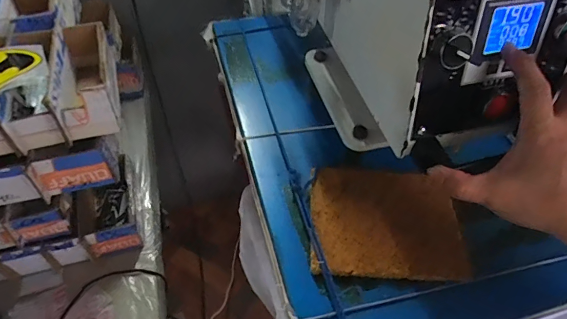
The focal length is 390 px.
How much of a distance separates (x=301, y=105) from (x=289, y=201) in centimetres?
18.2

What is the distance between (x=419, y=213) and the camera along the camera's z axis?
1.488 ft

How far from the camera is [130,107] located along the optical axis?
0.880 meters

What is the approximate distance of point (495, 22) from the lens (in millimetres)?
309

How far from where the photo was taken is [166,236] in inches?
56.05

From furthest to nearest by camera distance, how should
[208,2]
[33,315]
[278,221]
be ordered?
[208,2], [33,315], [278,221]

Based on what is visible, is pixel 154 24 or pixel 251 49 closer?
pixel 251 49

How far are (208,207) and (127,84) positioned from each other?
0.667 metres

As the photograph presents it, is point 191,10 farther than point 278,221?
Yes

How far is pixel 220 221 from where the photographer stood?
1.457m

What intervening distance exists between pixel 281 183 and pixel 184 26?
2.403 feet

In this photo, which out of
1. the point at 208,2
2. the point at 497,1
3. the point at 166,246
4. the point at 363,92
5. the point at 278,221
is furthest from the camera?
the point at 166,246

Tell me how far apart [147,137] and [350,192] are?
21.75 inches

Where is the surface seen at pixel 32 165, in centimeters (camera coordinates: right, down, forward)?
(-32.1, 0.8, 49.8)

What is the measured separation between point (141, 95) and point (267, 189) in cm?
55.4

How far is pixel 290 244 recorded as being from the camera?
445 millimetres

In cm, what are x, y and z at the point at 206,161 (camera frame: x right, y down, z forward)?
(-27.4, 0.6, 138.6)

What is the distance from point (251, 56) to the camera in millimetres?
667

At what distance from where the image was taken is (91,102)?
475 mm

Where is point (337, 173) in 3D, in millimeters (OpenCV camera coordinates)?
(68, 18, 493)

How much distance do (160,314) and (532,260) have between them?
0.527 m

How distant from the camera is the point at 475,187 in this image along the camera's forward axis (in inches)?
12.84
